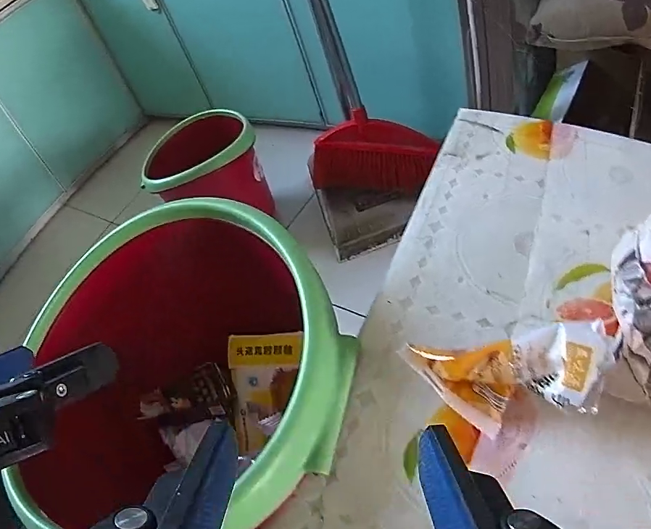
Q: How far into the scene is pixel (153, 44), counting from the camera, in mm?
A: 1195 millimetres
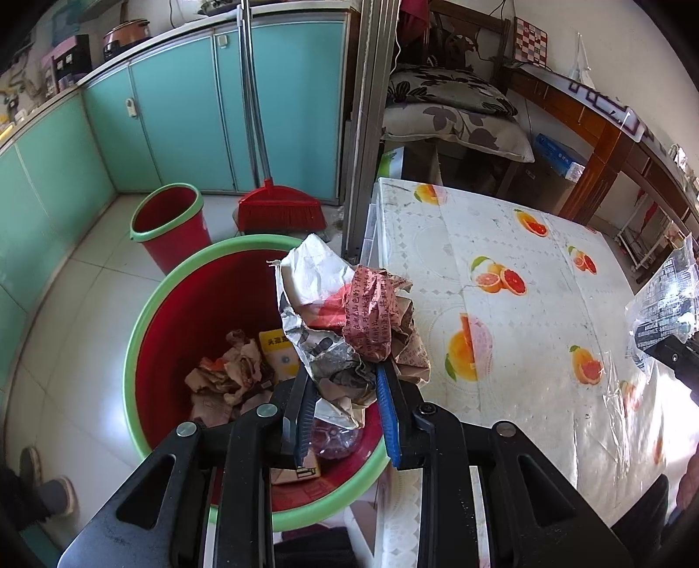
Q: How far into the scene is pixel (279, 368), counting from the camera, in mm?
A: 309 millimetres
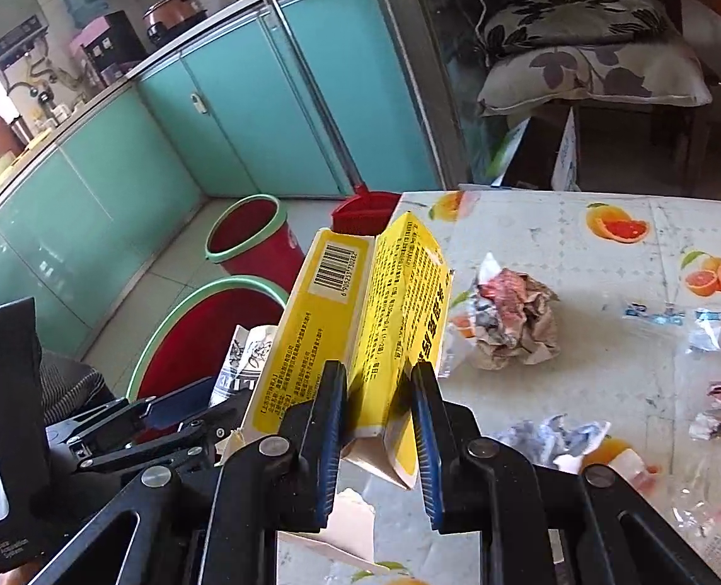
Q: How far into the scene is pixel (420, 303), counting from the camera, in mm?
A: 130 millimetres
